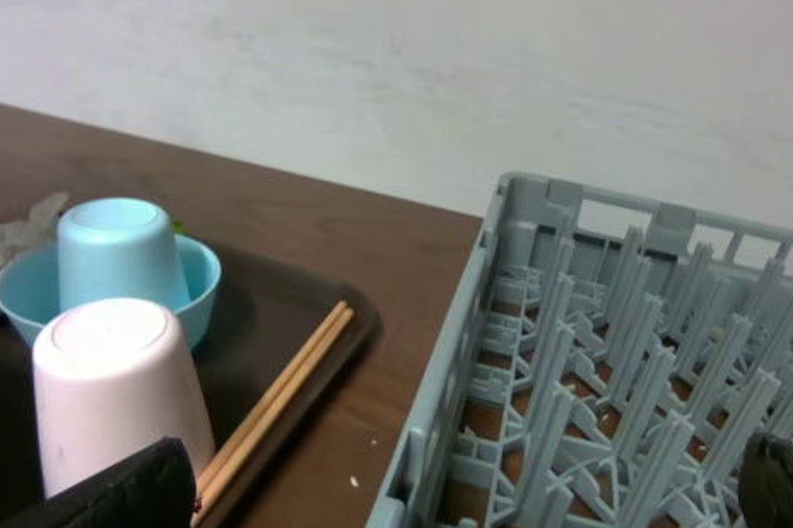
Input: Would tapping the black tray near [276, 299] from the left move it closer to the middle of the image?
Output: yes
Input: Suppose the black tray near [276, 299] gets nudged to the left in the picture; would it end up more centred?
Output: no
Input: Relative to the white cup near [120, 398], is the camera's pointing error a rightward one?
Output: yes
